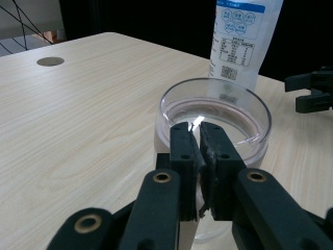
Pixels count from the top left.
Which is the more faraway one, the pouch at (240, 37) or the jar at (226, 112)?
The pouch

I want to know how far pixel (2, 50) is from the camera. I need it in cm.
152.5 centimetres

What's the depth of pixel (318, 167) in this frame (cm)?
26.6 centimetres

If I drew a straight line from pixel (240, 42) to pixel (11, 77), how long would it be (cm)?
36.5 centimetres

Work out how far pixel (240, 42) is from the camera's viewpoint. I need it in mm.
260 millimetres

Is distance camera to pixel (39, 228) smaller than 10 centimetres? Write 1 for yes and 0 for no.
0

